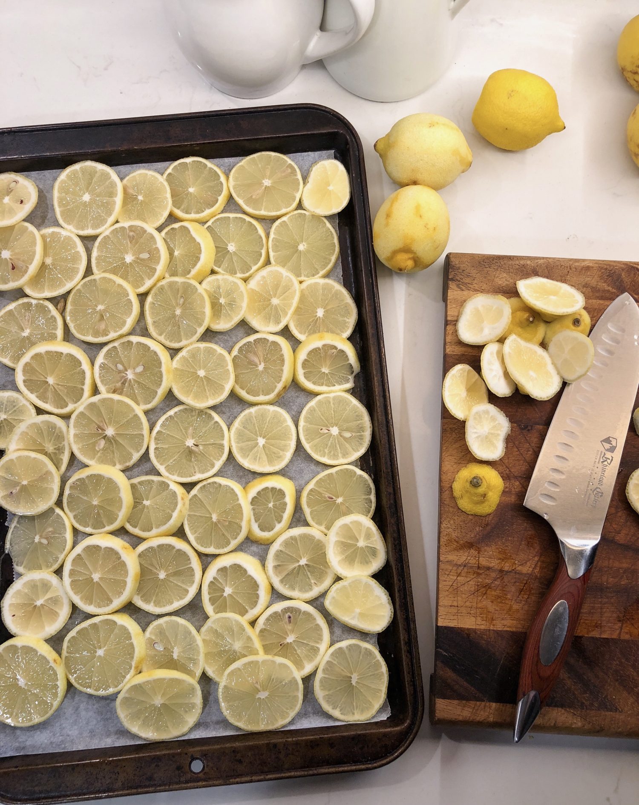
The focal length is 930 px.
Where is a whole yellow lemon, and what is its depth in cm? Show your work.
Position in the image: (424, 151)
Edge pixels: (375, 147), (471, 155)
Span in pixels = √((471 - 375)² + (155 - 147)²) = 96 px
Real span ≈ 7.3 cm
Depth = focal length · real span / span in pixels = 930 · 7.3 / 96 = 70.7 cm
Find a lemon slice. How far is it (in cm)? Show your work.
Position in the image: (103, 654)
Edge pixels: (71, 683), (136, 623)
Span in pixels = √((136 - 71)² + (683 - 623)²) = 88 px
Real span ≈ 6.3 cm
Depth = focal length · real span / span in pixels = 930 · 6.3 / 88 = 66.6 cm
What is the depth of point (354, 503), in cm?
68.5
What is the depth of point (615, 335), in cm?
68.8
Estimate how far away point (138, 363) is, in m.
0.702
